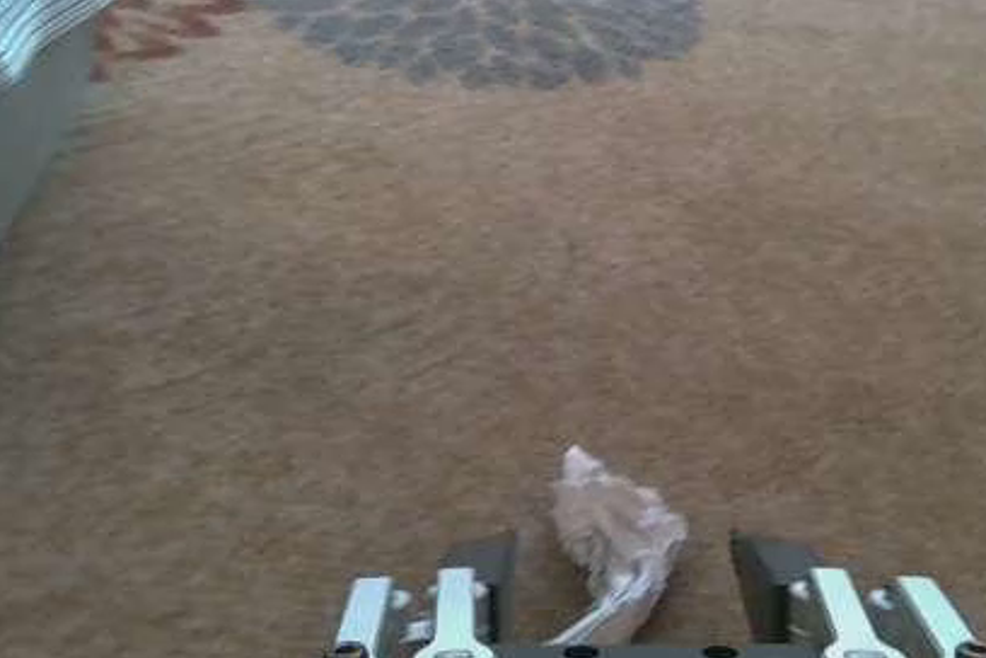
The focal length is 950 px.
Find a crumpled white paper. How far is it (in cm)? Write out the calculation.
Location: (615, 530)
Opposite edges: (560, 545), (681, 547)
Size in the image = sqrt((681 - 560)**2 + (547 - 545)**2) = 121 px
Physical size ~ 2.9 cm
Distance from the camera = focal length * physical size / size in the image = 950 * 2.9 / 121 = 22.8 cm
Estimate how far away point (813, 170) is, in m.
0.404
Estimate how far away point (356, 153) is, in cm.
36.9
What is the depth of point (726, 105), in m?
0.441
